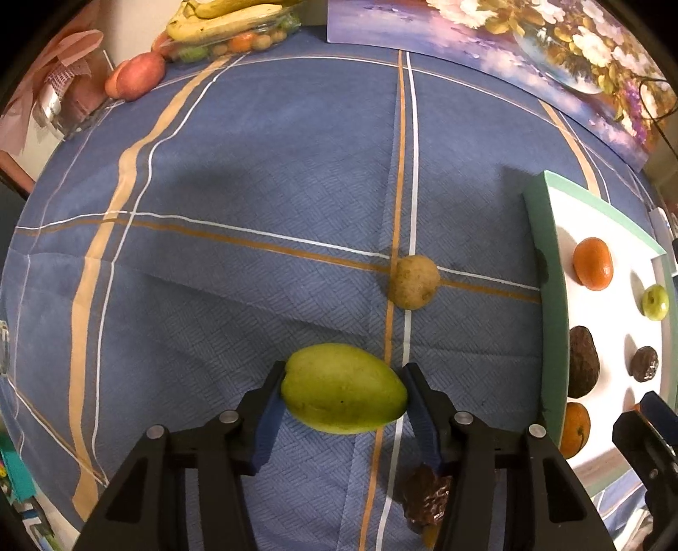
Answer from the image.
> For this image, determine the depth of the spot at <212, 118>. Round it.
roughly 16 centimeters
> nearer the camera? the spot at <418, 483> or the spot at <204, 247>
the spot at <418, 483>
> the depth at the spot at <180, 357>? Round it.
roughly 12 centimeters
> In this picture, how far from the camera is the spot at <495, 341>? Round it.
roughly 13 centimeters
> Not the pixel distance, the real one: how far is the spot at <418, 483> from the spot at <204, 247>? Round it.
roughly 17 centimeters
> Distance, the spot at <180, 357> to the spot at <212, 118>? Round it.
roughly 19 centimeters
